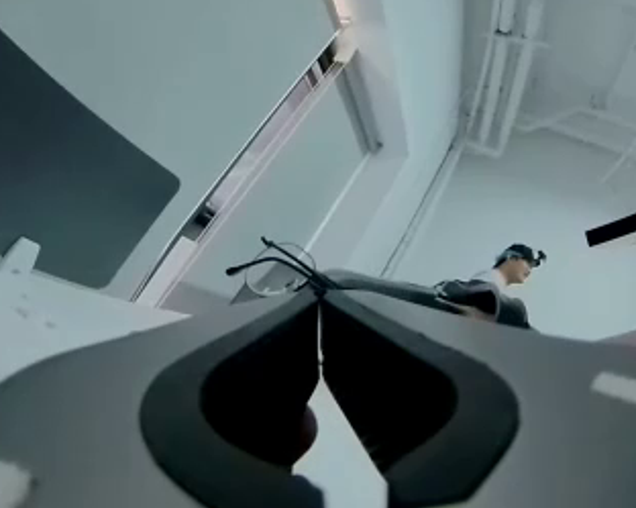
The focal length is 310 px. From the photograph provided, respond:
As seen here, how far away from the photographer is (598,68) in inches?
56.87

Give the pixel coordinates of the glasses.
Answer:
(266, 266)

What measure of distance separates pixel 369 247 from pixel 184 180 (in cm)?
130.8

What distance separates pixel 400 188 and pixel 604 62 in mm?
1765

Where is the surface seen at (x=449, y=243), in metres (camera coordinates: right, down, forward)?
(1.083, -0.046, 2.487)

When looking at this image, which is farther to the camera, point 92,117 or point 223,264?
point 223,264

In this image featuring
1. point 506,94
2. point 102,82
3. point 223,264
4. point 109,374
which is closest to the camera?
point 109,374

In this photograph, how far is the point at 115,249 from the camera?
0.473 metres

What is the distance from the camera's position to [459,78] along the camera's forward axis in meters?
1.843

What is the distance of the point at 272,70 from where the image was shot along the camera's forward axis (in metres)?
0.738

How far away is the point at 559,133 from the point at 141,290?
326.1 centimetres

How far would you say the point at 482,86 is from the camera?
1.888 m

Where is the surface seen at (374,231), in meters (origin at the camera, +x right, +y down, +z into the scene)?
(0.321, -0.122, 1.778)

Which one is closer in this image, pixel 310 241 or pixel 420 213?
pixel 310 241

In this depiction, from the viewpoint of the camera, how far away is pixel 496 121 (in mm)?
2203

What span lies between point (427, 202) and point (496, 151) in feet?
2.618

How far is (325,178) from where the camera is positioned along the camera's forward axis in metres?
1.414

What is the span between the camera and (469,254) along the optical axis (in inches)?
95.18
